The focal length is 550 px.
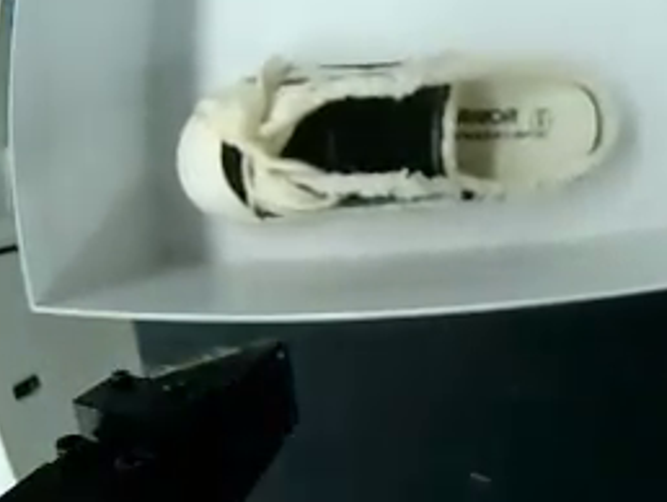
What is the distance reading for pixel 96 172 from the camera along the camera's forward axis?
330mm

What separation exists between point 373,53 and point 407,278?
149 mm

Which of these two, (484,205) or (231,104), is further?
(484,205)

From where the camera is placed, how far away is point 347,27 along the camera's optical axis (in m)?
0.333

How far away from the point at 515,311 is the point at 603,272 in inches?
4.42

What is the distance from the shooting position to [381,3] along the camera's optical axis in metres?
0.325

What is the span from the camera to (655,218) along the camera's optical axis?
30.0cm

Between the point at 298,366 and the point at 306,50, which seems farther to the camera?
the point at 298,366

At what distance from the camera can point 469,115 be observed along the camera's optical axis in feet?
0.984

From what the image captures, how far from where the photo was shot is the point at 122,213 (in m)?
0.356

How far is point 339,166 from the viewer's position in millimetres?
285

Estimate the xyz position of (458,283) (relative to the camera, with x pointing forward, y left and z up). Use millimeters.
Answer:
(253, -58, -16)

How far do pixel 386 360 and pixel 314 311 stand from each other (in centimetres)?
14.8

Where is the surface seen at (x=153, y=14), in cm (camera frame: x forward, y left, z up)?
(37.2, 14.5, 16.7)

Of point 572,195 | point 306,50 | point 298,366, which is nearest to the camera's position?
point 572,195

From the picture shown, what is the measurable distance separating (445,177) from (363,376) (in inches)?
6.87

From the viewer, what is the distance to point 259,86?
0.913 feet

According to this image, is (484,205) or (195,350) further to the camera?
(195,350)

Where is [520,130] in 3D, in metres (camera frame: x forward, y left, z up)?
(0.290, -0.105, 0.067)

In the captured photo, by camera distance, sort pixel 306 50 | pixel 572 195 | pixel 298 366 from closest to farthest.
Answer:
pixel 572 195, pixel 306 50, pixel 298 366

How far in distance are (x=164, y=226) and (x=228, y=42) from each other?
0.139 meters

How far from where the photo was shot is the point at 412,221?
34.2cm

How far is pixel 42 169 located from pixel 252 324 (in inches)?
7.00
